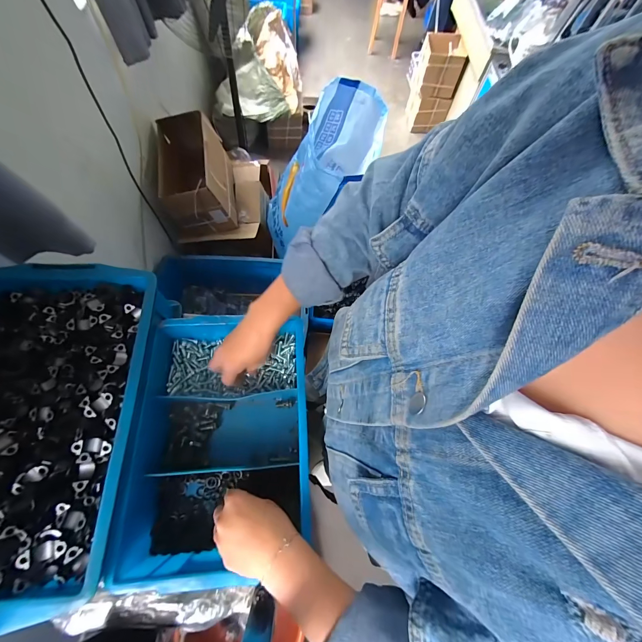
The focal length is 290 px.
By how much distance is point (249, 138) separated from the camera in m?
2.114

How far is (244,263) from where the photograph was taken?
128.1 cm

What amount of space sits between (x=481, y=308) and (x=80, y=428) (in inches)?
19.54

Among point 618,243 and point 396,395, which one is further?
point 396,395

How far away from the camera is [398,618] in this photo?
0.267 meters

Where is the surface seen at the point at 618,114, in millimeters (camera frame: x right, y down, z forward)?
(140, -97, 135)

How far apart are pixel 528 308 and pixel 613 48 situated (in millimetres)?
128

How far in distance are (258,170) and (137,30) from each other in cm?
65.8

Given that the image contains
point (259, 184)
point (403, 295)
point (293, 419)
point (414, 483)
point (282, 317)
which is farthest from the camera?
point (259, 184)

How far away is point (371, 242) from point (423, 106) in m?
2.670

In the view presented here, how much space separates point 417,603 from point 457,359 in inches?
8.07

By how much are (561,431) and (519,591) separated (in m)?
0.083

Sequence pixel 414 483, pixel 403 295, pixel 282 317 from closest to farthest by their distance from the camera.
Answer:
pixel 414 483, pixel 403 295, pixel 282 317

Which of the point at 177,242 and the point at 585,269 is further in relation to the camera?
the point at 177,242

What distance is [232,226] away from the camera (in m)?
1.319

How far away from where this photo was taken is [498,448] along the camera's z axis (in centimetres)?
14.5

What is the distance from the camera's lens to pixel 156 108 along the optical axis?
1.128m

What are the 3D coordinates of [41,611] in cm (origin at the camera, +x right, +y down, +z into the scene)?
(-29.8, 30.9, 30.4)

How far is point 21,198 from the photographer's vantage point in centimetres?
53.6

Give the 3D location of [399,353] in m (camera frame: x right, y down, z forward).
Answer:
(0.059, 0.024, 0.212)

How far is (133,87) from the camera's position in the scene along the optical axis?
101.8 cm

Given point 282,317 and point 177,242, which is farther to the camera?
point 177,242

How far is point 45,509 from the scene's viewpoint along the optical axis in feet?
1.172
